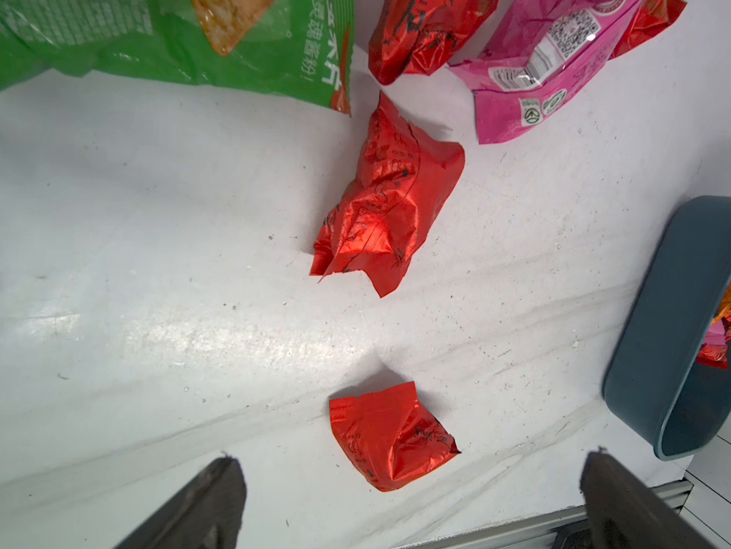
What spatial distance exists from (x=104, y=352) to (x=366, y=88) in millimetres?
163

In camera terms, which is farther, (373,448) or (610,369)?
(610,369)

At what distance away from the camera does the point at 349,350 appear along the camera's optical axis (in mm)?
221

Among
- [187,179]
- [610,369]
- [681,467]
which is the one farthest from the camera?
[681,467]

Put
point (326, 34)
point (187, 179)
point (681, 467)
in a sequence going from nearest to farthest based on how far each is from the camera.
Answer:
1. point (326, 34)
2. point (187, 179)
3. point (681, 467)

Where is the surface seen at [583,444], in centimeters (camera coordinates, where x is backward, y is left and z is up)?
(-39.5, -24.7, -17.9)

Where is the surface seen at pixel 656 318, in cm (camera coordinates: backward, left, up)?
(-31.2, -26.6, -3.7)

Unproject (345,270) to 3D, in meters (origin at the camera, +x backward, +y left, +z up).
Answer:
(-0.196, 0.009, 0.002)

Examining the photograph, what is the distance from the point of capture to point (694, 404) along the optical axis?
369mm

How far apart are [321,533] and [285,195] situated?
0.221 meters

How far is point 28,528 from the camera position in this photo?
0.179m

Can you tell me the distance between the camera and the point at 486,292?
0.253m

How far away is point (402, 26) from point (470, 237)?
0.130 meters

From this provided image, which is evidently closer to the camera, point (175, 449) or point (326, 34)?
point (326, 34)

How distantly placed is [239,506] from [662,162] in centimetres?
38.0

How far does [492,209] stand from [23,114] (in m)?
0.224

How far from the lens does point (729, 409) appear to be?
34.9 centimetres

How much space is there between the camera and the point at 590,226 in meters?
0.279

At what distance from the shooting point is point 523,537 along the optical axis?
1.292ft

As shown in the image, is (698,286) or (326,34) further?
(698,286)

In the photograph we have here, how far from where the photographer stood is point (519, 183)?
0.233 metres

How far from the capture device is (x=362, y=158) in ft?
0.551

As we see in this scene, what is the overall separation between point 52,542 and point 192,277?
0.443 ft
